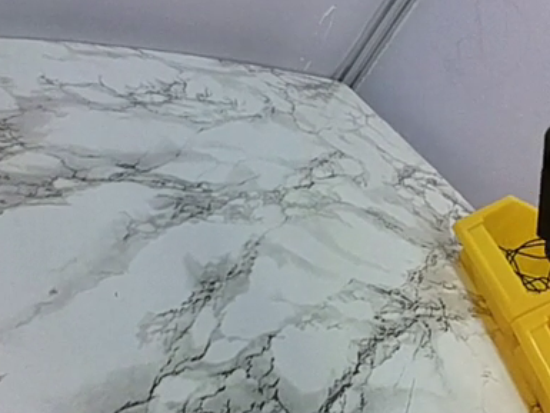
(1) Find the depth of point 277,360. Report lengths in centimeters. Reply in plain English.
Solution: 25.4 centimetres, roughly.
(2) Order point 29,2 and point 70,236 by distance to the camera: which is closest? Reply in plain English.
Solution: Point 70,236 is nearer the lens.
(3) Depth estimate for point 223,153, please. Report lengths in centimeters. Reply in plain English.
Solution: Somewhere near 39.3 centimetres.
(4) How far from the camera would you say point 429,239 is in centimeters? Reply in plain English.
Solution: Depth: 45.2 centimetres.
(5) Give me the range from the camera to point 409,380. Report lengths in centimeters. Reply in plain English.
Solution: Depth: 28.7 centimetres.
